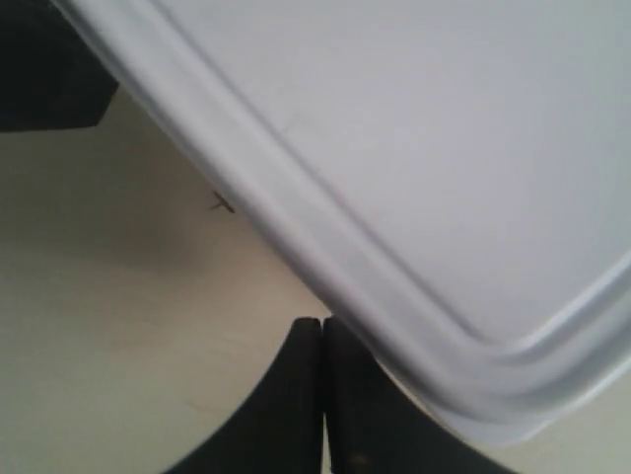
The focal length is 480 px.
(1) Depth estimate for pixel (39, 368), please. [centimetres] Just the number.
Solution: 15.1
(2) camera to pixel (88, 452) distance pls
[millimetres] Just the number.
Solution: 147
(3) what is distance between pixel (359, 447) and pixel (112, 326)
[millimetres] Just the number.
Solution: 111
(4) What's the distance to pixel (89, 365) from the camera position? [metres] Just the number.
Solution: 0.151
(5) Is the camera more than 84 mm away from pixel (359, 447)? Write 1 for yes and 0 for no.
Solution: 0
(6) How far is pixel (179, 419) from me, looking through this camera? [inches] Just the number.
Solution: 5.8
